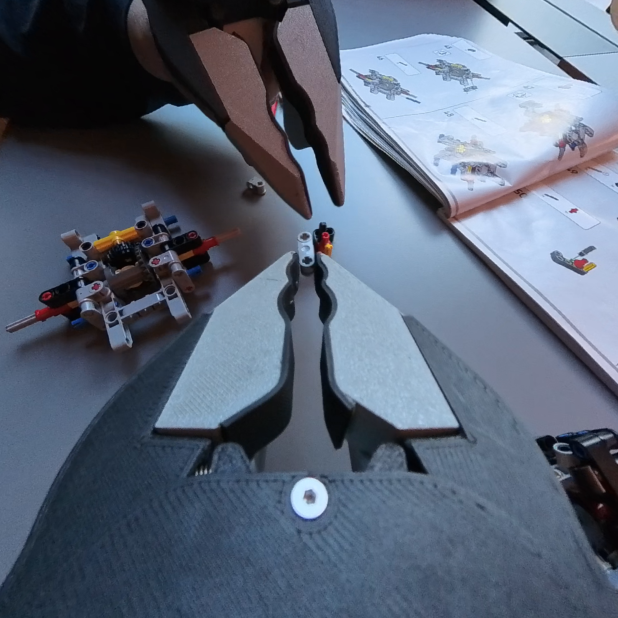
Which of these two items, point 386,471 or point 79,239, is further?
point 79,239

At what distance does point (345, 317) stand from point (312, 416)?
0.282ft

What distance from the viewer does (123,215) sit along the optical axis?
22.1cm

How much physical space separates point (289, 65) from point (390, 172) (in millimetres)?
128

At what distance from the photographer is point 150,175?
241 millimetres

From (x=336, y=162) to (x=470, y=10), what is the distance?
1.568 feet

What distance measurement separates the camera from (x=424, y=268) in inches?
8.15

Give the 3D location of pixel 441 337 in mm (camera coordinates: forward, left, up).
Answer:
(185, -79, -16)

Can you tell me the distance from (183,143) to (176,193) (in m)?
0.063

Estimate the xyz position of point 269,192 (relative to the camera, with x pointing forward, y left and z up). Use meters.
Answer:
(0.235, 0.031, 0.092)

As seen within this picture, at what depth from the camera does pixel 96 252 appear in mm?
180

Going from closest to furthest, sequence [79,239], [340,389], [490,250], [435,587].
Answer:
1. [435,587]
2. [340,389]
3. [79,239]
4. [490,250]

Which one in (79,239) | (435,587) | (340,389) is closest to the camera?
(435,587)

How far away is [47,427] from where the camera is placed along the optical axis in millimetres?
157

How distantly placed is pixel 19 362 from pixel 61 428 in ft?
0.160

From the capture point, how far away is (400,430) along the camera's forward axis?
0.217ft

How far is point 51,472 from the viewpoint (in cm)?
14.9

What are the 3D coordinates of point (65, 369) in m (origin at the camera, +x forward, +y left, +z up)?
(0.170, 0.131, -0.032)

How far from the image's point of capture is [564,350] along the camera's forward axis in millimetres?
184

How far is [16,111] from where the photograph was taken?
25.2 centimetres

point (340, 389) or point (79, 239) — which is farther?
point (79, 239)

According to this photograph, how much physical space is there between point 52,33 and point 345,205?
0.247m

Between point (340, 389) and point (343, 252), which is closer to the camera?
point (340, 389)
